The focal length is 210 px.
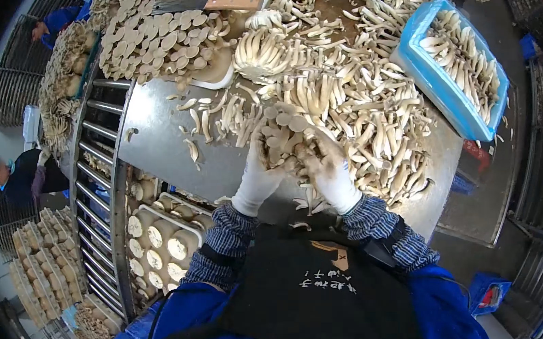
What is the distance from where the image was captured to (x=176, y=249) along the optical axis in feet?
2.734

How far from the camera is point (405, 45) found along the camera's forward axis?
1.258 feet

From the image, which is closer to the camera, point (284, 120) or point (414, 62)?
point (284, 120)

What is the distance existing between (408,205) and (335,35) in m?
0.603

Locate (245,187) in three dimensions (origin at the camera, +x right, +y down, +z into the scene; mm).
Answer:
(-47, 33, 377)

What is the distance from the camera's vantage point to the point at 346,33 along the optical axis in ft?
1.772

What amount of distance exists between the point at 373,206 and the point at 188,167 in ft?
1.924

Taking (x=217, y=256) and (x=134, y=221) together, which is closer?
(x=217, y=256)

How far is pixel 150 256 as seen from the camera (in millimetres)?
856

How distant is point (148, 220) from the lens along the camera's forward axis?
90.0 cm

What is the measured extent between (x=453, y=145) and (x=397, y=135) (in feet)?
1.002

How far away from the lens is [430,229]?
551 mm

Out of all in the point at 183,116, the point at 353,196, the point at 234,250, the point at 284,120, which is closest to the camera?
the point at 284,120

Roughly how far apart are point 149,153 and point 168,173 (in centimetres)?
12.3

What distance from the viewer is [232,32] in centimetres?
48.6

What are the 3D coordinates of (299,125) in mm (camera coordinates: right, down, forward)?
(39, -61, 287)

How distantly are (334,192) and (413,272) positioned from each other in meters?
0.215

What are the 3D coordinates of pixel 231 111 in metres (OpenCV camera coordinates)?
(-0.125, -0.178, 0.614)

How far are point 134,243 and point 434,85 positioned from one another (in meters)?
1.422

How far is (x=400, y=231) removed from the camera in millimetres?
319

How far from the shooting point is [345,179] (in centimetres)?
33.0

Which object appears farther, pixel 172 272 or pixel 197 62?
pixel 172 272

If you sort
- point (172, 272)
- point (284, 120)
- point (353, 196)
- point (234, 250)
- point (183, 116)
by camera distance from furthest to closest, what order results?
point (172, 272), point (183, 116), point (234, 250), point (353, 196), point (284, 120)
